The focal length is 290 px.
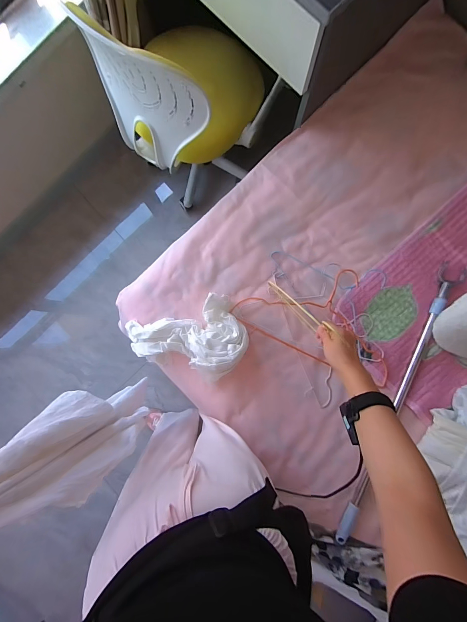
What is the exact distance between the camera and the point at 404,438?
394 mm

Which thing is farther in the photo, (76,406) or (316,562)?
(316,562)

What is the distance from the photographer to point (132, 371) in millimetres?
1221

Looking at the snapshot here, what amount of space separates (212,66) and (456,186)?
2.374 ft

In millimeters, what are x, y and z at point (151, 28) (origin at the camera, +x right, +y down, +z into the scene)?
(-276, -926, 972)

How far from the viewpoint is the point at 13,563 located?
103.3 cm

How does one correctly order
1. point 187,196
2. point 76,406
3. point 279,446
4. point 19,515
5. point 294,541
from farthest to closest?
point 187,196
point 279,446
point 76,406
point 294,541
point 19,515

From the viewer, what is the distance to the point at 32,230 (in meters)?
1.260

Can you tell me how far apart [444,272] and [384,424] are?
552mm

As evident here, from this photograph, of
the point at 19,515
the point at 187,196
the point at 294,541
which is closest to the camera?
the point at 19,515

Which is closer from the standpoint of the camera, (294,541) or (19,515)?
(19,515)

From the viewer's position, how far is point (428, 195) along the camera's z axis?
79.5 cm

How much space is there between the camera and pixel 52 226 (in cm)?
129.3

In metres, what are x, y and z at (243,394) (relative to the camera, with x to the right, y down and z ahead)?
(0.022, 0.229, 0.779)

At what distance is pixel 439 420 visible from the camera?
739 millimetres

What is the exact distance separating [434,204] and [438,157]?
0.409ft

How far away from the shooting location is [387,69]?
81.0 centimetres

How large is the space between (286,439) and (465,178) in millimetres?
807

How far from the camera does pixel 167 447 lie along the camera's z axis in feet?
2.404

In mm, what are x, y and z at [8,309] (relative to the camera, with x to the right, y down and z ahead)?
(-1069, -5, 1285)

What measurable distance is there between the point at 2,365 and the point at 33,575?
87.6cm

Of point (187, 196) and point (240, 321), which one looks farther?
point (187, 196)

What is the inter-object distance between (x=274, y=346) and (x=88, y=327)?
0.904m
